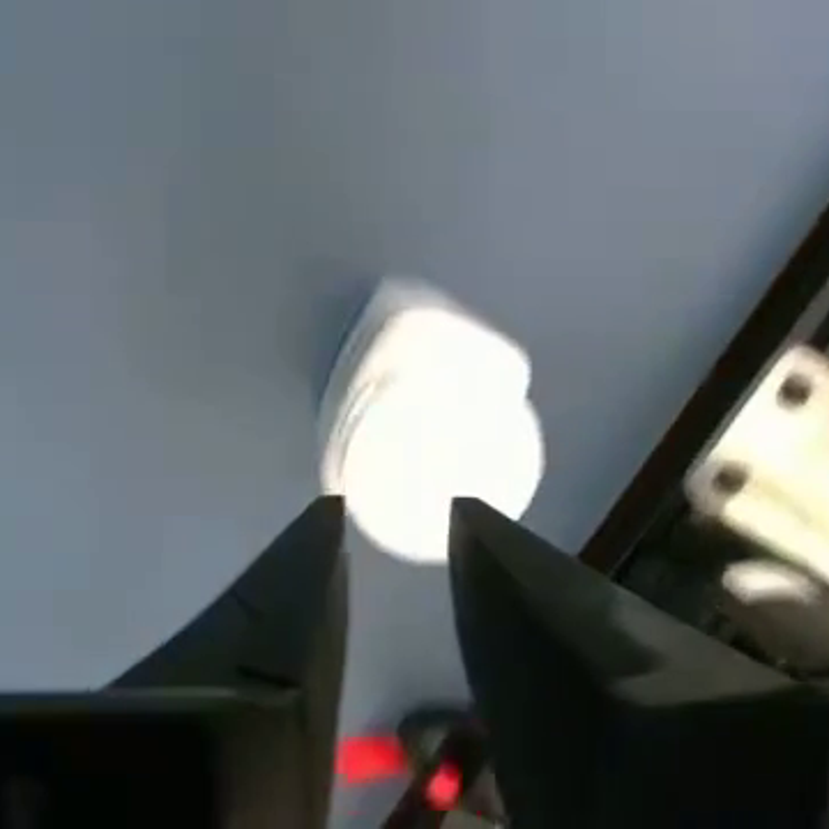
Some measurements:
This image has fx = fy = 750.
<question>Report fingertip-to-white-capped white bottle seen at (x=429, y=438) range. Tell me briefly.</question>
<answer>Around 3.4 cm, I'd say.</answer>
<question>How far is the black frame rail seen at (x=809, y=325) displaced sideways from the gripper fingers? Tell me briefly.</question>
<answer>Estimate: 12.2 cm to the right.</answer>
